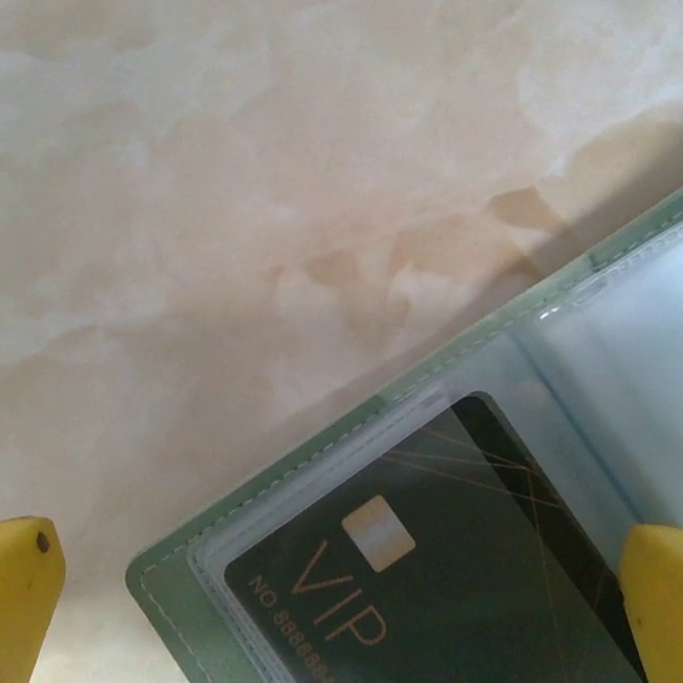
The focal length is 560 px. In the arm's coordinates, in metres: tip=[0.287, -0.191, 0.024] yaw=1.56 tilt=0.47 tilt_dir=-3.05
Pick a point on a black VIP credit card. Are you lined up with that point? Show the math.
Black VIP credit card: at (443, 568)
Going straight down, the gripper lands at: (339, 544)
Gap right in the picture ≈ 0.018 m
Gap up in the picture ≈ -0.004 m
Picture right, in the arm's axes = (cos(yaw), sin(yaw)) = (cos(1.56), sin(1.56)) = (0.011, 1.000)
Picture up, in the arm's axes = (-sin(yaw), cos(yaw)) = (-1.000, 0.011)
Move = gap right × picture right + gap up × picture up = 0.018 × (0.011, 1.000) + (-0.004) × (-1.000, 0.011) = (0.004, 0.018) m
Target = tip + move = (0.287, -0.191) + (0.004, 0.018) = (0.291, -0.173) m
Length of the move = √(0.004² + 0.018²) = 0.018 m
Lined up (within 0.02 m)? 0.018 < 0.02, so yes
